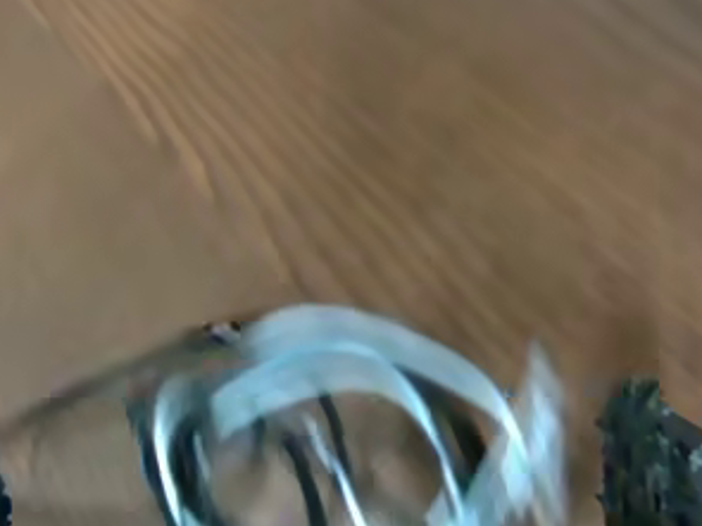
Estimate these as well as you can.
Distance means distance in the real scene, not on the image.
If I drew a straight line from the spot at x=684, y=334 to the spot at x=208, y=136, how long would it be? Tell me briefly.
About 266 mm apart.
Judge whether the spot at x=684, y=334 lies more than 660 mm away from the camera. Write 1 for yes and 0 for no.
0
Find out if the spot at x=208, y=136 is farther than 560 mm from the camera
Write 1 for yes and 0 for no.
0
